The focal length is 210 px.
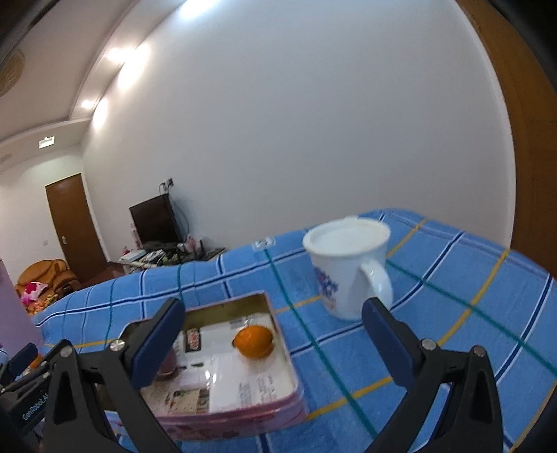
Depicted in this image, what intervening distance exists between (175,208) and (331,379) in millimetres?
1883

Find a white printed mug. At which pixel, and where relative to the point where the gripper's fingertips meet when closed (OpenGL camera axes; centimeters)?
(348, 268), offset (7.2, 0.8, -6.5)

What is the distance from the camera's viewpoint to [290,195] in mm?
1235

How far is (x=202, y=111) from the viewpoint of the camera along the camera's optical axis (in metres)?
1.27

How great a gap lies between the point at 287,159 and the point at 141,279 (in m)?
1.03

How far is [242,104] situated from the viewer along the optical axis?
1.13m

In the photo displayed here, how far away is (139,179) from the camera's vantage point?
1.92 meters

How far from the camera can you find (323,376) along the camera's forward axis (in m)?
0.16

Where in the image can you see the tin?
[236, 422]

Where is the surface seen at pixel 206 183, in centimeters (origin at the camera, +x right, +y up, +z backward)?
(-48.7, 40.8, -149.7)

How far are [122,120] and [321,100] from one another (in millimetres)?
2278

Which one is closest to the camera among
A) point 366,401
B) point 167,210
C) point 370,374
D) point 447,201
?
point 366,401

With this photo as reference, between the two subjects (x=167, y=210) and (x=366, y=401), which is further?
(x=167, y=210)

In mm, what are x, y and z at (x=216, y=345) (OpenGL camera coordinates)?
(-67, -130, -230)

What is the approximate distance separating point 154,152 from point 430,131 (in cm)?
211.6

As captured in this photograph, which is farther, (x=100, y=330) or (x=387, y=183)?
(x=387, y=183)

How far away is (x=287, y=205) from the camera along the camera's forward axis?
126.8cm

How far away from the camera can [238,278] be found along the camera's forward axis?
31.4 cm

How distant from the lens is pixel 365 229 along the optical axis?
22.8 cm
